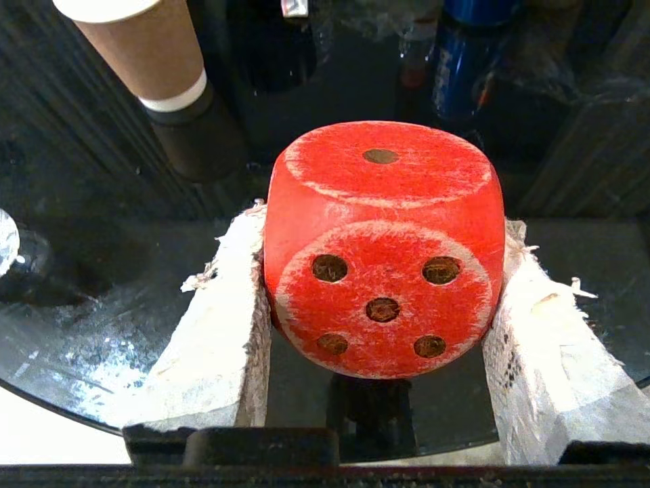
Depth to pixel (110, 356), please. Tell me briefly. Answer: The camera is separated from pixel (110, 356) by 272 mm.
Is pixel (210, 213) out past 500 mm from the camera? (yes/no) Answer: no
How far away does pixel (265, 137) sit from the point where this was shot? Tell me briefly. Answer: The estimated depth of pixel (265, 137) from the camera is 329 mm.
